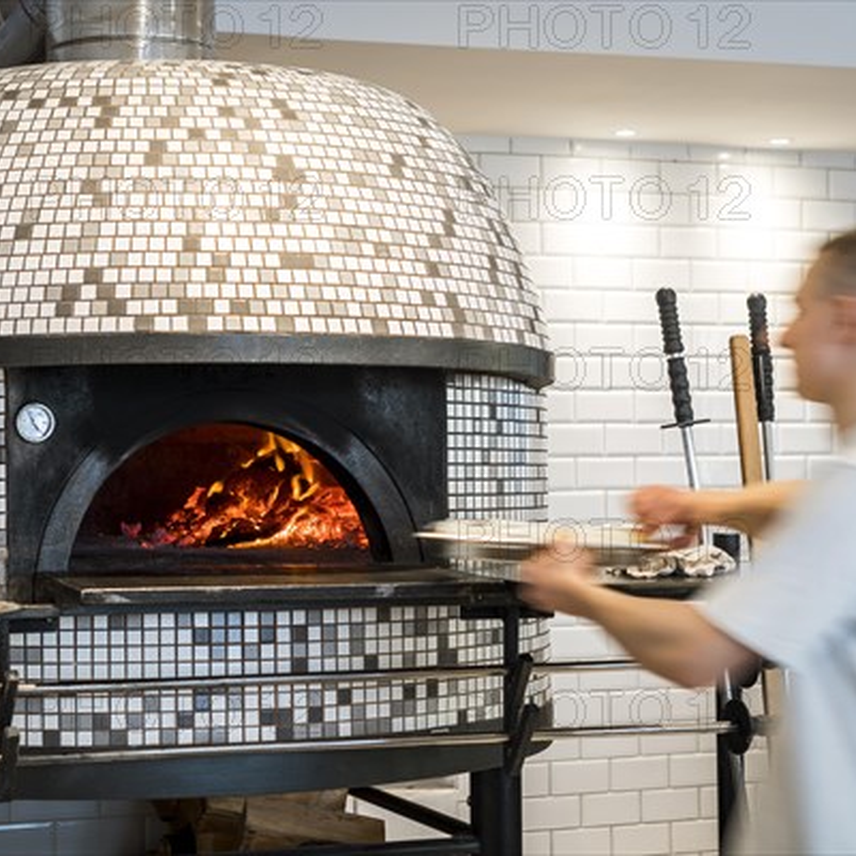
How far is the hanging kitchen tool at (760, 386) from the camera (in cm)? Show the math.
Opposite edges: (756, 292), (771, 477)
True size across the view ≈ 39.1 cm
Size in pixels = √((771 - 756)² + (477 - 292)²) = 186 px
Focal length ≈ 1970 px
Distance from the camera = focal length · true size / size in pixels = 1970 · 39.1 / 186 = 414.1 cm
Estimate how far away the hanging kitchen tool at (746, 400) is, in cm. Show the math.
Opposite edges: (740, 333), (753, 483)
True size across the view ≈ 33.4 cm
Size in pixels = √((753 - 740)² + (483 - 333)²) = 151 px
Distance from the camera = focal length · true size / size in pixels = 1970 · 33.4 / 151 = 435.7 cm
